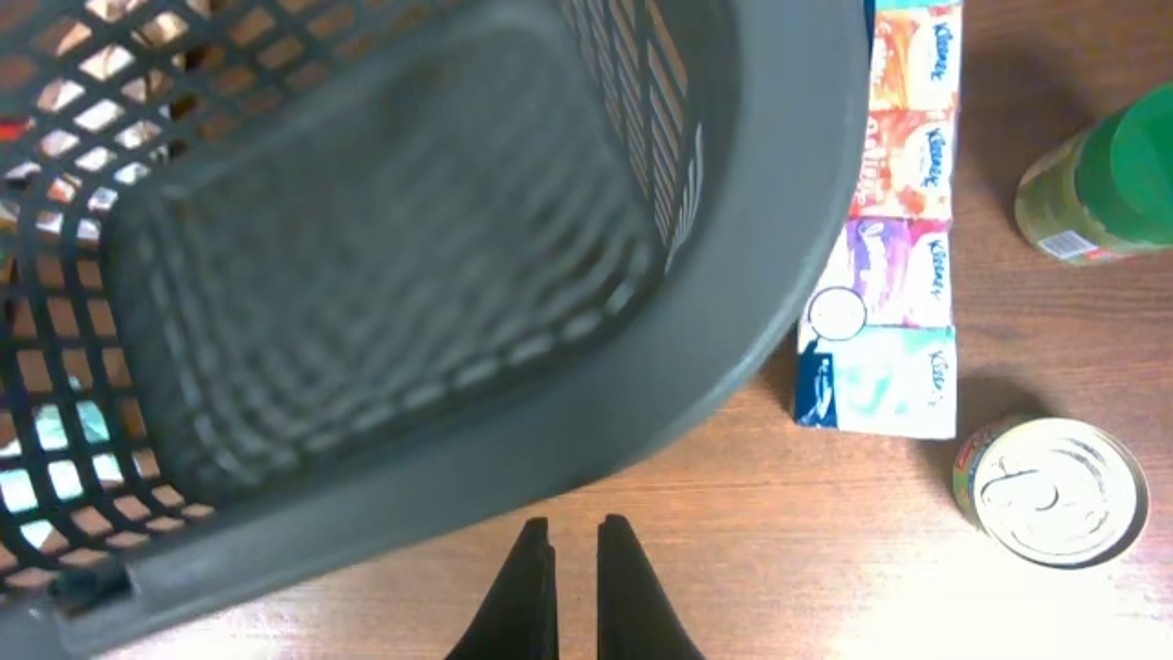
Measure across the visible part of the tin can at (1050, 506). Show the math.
Physical size ≈ 7.4 cm
Endpoints: (1050, 418), (1050, 567)
Size in the image = 567 - 418 = 149 px
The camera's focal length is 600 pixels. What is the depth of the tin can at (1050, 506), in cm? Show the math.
Depth = focal length × physical size / size in the image = 600 × 7.4 / 149 = 29.8 cm
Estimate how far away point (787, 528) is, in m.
0.349
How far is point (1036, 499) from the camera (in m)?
0.297
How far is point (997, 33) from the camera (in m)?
0.340
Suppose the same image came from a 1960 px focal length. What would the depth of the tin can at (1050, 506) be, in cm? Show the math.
Depth = focal length × physical size / size in the image = 1960 × 7.4 / 149 = 97.3 cm
